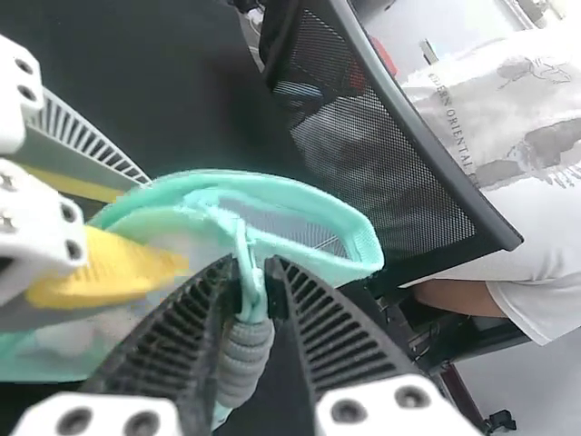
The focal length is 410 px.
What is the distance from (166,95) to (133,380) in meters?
0.446

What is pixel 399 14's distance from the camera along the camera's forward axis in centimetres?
220.0

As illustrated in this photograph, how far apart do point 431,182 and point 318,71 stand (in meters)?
0.249

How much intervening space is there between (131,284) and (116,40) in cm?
43.5

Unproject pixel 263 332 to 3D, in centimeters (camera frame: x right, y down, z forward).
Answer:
(-0.7, 3.9, 13.4)

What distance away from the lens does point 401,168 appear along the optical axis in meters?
0.538

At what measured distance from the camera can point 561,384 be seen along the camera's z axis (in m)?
1.474

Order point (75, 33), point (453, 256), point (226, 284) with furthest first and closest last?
point (453, 256) → point (75, 33) → point (226, 284)

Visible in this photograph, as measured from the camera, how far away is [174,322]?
0.098 m

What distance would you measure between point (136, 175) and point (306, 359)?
115 millimetres

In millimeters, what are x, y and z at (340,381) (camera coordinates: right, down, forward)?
(11, 33, 82)

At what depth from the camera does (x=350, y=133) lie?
581mm

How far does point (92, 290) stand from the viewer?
0.113 meters

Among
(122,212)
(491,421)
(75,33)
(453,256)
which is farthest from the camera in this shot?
(491,421)

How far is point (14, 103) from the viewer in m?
0.112

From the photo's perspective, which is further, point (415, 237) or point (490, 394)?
point (490, 394)

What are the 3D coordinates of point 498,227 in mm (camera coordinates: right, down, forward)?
(234, 16, 455)

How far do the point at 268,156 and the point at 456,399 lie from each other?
5.043 ft

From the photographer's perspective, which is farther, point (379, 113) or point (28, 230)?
point (379, 113)

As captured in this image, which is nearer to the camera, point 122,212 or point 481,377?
point 122,212

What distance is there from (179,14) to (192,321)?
590mm

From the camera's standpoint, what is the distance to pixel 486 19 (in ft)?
6.624

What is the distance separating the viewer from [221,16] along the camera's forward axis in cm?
65.6
